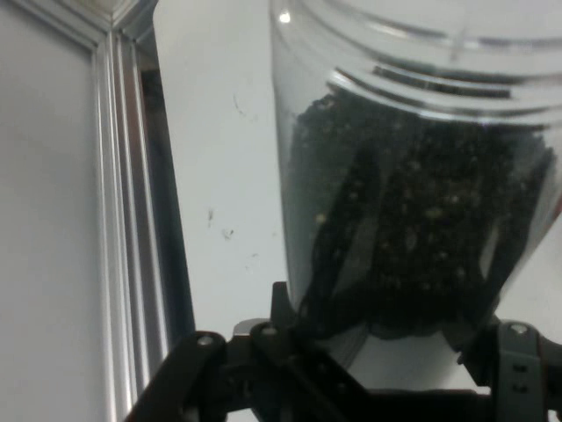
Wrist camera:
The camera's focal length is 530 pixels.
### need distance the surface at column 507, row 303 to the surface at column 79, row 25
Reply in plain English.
The estimated distance from the surface at column 79, row 25 to the surface at column 507, row 303 is 86.2cm.

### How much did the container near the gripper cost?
The photo can't tell us what the container cost.

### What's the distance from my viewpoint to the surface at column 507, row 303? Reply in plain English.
The estimated depth of the surface at column 507, row 303 from the camera is 31.2cm.

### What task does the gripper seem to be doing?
Gripping or handling a clear container

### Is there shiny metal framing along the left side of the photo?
Yes, shiny metal framing runs along the left side.

